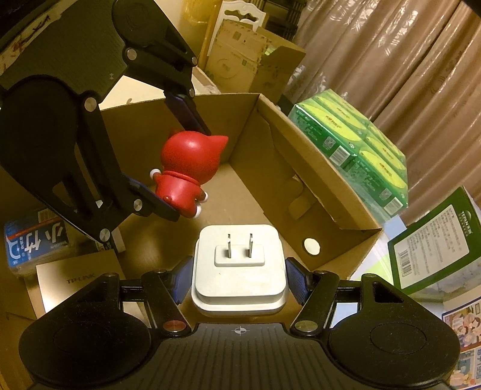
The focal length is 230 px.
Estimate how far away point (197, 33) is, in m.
1.051
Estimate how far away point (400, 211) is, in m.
0.318
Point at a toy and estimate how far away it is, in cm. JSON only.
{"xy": [191, 154], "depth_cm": 15.3}
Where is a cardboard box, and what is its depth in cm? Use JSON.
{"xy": [248, 60], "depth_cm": 85.7}
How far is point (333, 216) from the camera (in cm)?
22.2
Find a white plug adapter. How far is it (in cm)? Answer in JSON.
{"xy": [239, 277], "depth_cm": 11.3}
